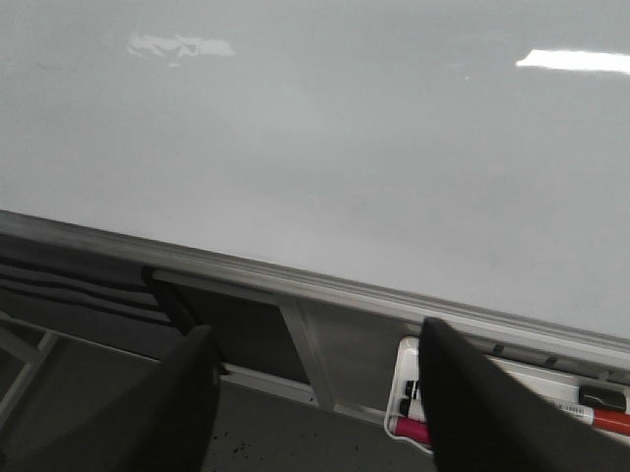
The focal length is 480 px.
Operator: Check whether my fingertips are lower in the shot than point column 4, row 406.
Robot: No.
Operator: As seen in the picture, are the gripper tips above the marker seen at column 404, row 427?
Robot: Yes.
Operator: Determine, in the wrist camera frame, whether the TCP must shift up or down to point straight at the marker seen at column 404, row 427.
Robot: Down.
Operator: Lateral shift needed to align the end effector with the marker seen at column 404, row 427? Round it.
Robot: 7 cm to the right.
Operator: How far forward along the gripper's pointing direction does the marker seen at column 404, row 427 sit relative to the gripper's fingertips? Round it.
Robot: 21 cm.
